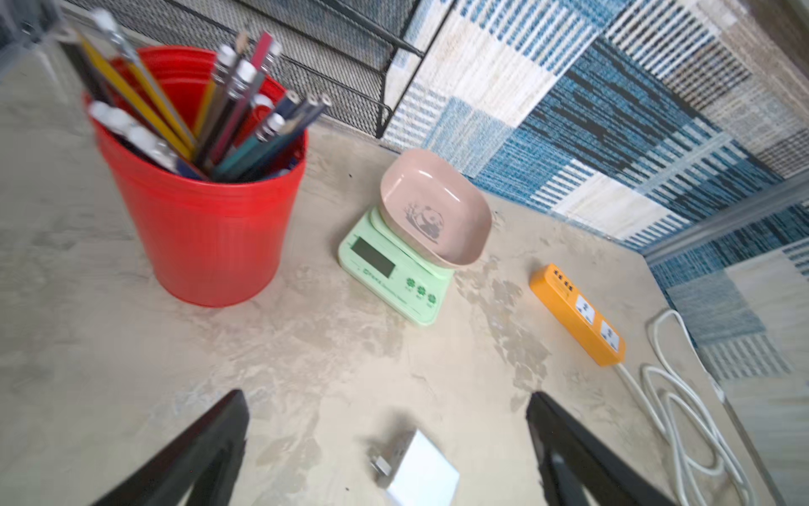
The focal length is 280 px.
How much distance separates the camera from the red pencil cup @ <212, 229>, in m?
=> 0.161
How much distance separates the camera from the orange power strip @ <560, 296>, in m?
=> 0.417
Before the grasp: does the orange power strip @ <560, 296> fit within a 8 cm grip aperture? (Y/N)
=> Y
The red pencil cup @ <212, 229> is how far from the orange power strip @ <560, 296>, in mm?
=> 441
